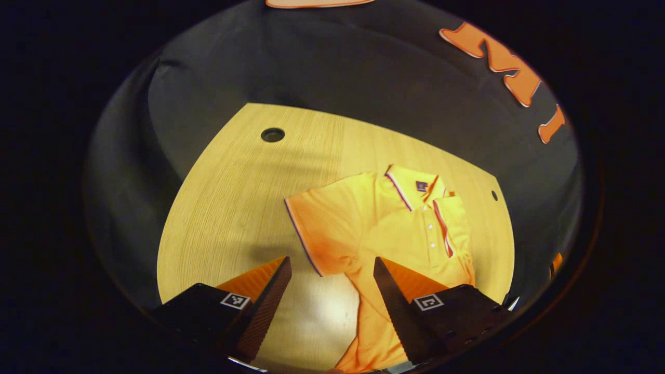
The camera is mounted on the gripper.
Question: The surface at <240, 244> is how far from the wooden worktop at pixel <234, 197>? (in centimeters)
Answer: Straight line: 9.7 cm.

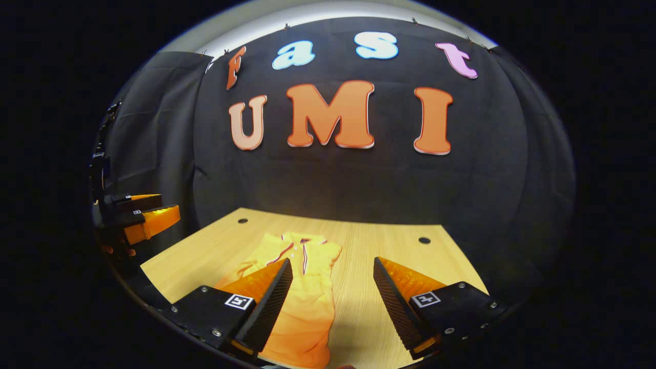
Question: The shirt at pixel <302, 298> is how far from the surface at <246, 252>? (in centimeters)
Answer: Straight line: 26.8 cm.

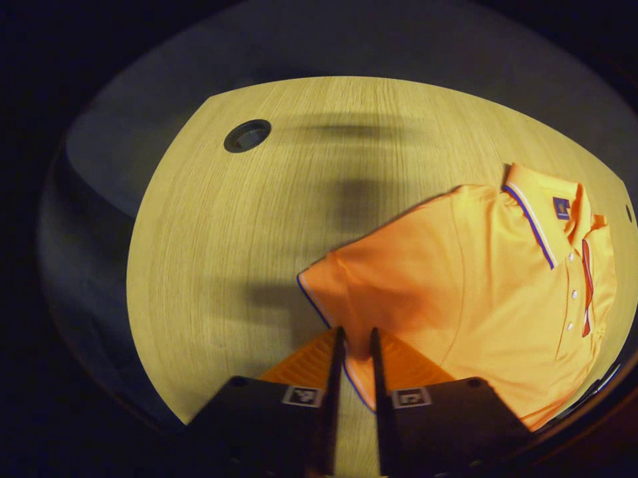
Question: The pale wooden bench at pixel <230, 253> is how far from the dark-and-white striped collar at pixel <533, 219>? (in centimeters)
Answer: Straight line: 29.4 cm.

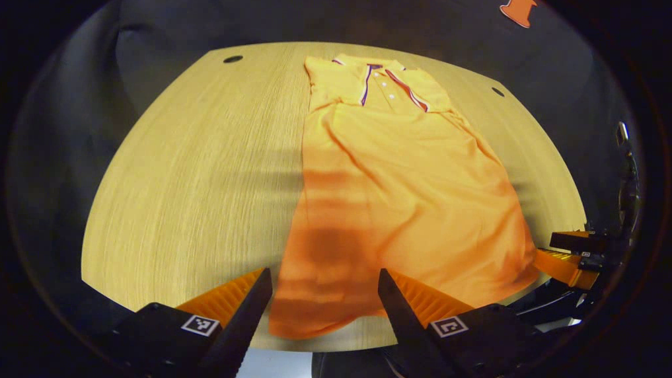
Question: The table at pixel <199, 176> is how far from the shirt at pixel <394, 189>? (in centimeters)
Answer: Straight line: 24.5 cm.

